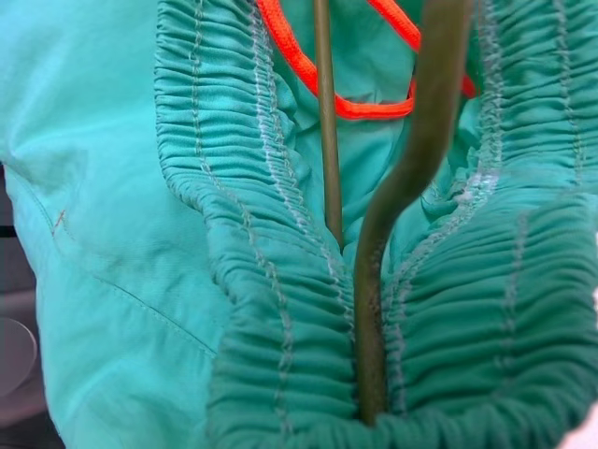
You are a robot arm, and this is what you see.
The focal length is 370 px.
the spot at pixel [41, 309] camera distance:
13cm
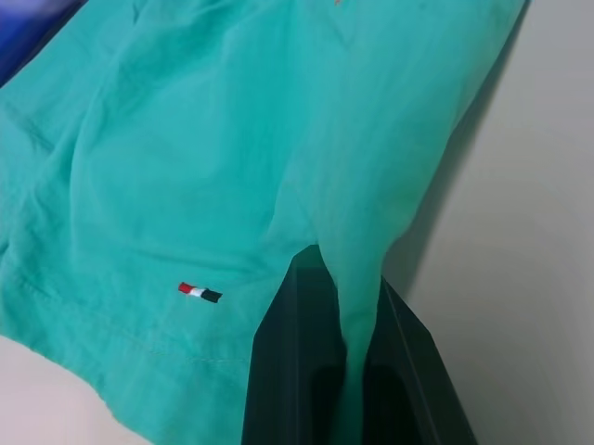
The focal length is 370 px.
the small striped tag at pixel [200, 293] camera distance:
11cm
